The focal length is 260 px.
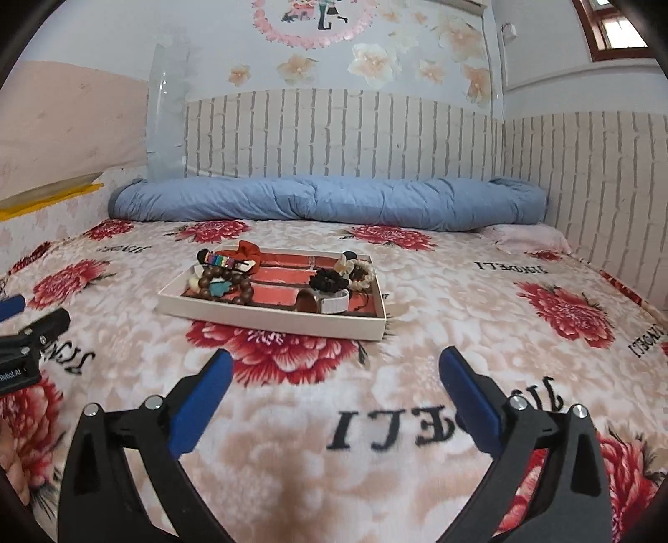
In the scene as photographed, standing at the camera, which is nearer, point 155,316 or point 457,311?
point 155,316

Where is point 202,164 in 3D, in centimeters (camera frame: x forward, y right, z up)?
(120.8, -74.1, 60.9)

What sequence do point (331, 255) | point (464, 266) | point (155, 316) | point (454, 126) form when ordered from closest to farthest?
point (155, 316) → point (331, 255) → point (464, 266) → point (454, 126)

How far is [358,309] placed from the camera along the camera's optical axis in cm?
38.8

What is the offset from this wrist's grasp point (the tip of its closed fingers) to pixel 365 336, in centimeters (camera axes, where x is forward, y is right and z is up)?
(19.3, 3.8, -4.4)

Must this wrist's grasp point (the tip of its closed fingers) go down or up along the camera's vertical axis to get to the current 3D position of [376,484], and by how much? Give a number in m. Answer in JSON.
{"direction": "down", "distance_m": 0.124}

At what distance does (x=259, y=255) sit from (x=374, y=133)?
1.004m

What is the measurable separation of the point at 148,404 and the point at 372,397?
0.220 meters

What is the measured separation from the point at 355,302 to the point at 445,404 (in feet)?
0.740

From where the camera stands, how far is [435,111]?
1.100 meters

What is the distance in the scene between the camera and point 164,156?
1160 mm

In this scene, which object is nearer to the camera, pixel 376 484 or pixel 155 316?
pixel 376 484

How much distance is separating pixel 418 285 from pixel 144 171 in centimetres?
151.1

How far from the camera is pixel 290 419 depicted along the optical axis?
0.206 metres

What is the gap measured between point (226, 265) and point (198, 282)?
5.7 centimetres

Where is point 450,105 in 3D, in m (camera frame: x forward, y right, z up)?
(1.078, 0.631, 0.915)

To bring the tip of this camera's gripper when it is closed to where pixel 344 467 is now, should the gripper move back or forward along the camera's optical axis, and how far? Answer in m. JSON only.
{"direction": "forward", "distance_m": 0.032}

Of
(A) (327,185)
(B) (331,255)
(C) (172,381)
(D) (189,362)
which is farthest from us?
(A) (327,185)

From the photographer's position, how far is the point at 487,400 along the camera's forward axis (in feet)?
0.222

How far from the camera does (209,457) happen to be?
151mm

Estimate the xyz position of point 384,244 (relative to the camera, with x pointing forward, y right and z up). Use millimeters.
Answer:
(684, 134, 79)

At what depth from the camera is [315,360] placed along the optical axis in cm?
28.7

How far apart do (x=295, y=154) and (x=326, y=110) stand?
28.7 centimetres

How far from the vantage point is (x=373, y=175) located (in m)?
1.256

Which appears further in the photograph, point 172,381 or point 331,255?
point 331,255

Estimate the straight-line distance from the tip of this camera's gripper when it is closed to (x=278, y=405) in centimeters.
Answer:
14.0

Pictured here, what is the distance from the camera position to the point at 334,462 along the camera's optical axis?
0.166 m
